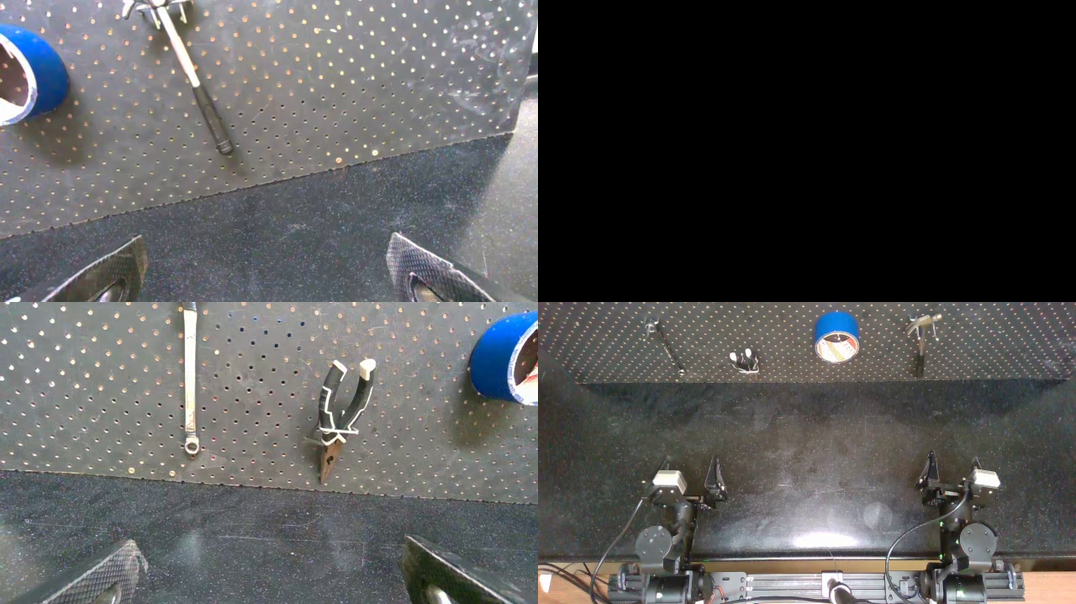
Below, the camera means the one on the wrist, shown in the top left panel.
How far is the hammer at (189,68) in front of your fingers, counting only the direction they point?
226mm forward.
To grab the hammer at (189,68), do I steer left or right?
Easy: left.
